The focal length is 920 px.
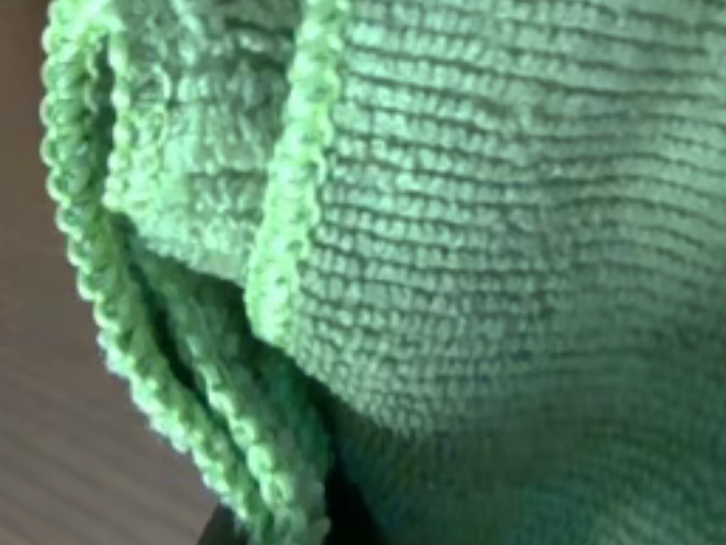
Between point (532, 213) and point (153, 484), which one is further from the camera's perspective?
point (153, 484)

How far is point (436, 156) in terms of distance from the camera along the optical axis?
0.208 feet

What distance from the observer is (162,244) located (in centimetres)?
7.3

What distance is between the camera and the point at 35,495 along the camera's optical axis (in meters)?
0.212

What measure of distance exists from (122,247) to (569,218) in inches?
1.40

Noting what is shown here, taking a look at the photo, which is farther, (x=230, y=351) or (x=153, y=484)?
(x=153, y=484)

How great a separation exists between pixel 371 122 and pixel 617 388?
0.028 metres

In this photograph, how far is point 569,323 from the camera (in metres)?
0.069

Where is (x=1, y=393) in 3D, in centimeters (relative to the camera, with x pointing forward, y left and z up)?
(21.6, 8.7, -2.9)

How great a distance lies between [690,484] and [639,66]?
0.104 feet

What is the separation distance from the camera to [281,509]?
7.0 centimetres

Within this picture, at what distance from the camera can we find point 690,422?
0.071m

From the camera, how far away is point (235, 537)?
80 millimetres

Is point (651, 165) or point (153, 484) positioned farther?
point (153, 484)

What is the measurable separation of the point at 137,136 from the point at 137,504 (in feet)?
0.466

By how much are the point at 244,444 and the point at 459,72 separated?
33mm

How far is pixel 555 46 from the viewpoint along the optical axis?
0.063m

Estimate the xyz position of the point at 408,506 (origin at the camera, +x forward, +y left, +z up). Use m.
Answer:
(0.075, -0.003, -0.019)

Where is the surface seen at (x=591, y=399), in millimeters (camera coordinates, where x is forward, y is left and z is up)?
(72, -17, -9)

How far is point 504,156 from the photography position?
0.211 feet

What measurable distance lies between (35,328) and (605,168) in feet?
0.565
